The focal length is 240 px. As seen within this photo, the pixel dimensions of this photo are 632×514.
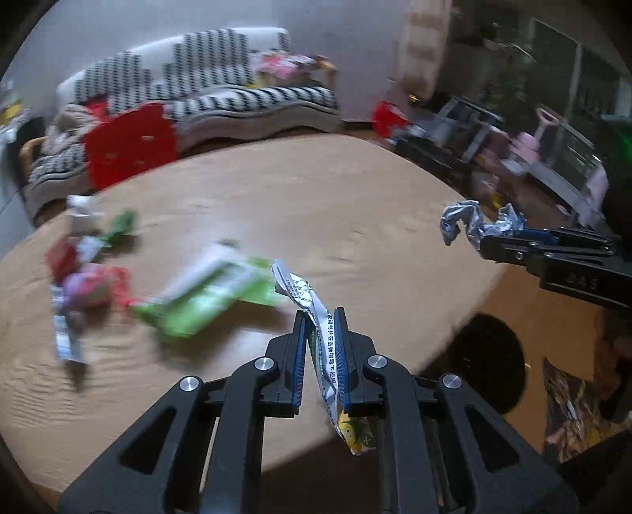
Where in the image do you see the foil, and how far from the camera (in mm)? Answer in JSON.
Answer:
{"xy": [470, 222], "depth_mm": 163}

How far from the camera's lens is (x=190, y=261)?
0.25m

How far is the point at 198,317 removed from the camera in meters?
0.17

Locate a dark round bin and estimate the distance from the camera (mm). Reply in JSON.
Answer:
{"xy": [490, 356], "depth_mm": 468}

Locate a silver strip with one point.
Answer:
(65, 336)

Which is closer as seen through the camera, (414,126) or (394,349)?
(394,349)

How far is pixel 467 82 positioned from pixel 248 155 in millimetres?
2435

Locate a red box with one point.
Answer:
[63,253]

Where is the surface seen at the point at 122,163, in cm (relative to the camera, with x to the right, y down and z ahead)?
(-63.0, -30.2, 55.3)

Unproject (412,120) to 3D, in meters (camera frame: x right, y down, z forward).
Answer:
(1.042, -1.479, 2.206)

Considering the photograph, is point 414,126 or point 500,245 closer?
point 500,245

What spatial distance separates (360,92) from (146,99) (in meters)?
1.74

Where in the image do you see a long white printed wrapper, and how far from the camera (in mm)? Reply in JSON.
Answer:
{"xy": [316, 312], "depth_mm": 114}

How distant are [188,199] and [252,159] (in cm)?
16.5

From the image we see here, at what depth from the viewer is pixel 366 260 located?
0.27 meters

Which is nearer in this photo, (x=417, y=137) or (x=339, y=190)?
(x=339, y=190)

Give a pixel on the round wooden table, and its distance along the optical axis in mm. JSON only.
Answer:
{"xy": [356, 206], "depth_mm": 347}

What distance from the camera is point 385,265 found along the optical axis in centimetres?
26.8

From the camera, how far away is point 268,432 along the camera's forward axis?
140mm

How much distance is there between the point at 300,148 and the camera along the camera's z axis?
498 mm

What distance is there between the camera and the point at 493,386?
16.53 inches

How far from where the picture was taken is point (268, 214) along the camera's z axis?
1.042 ft

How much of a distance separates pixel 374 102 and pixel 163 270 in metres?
2.39
